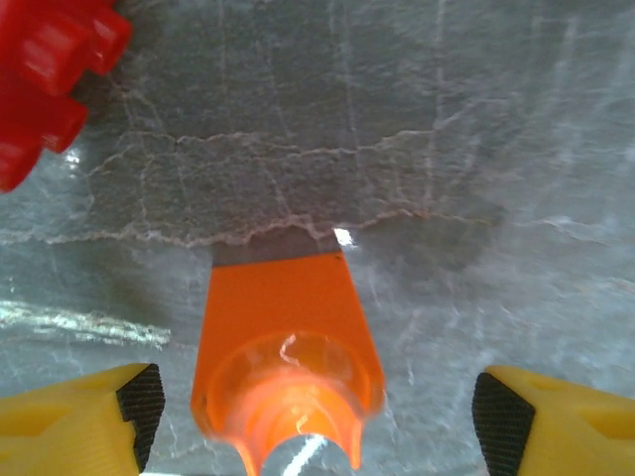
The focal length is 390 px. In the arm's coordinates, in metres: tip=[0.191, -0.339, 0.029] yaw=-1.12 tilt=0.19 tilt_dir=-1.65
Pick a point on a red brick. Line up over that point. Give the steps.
Red brick: at (45, 69)
Where the gripper would land: (307, 334)
Gap right in the picture ≈ -0.031 m
Gap up in the picture ≈ 0.073 m
Picture right, in the arm's axes = (cos(yaw), sin(yaw)) = (cos(-1.12), sin(-1.12)) = (0.436, -0.900)
Picture up, in the arm's axes = (-sin(yaw), cos(yaw)) = (0.900, 0.436)
Move = gap right × picture right + gap up × picture up = -0.031 × (0.436, -0.900) + 0.073 × (0.900, 0.436) = (0.052, 0.060) m
New position = tip + move = (0.191, -0.339) + (0.052, 0.060) = (0.243, -0.279) m
Length of the move = √(0.052² + 0.060²) = 0.079 m
Lined up before moving (within 0.02 m)? 0.079 ≥ 0.02, so no
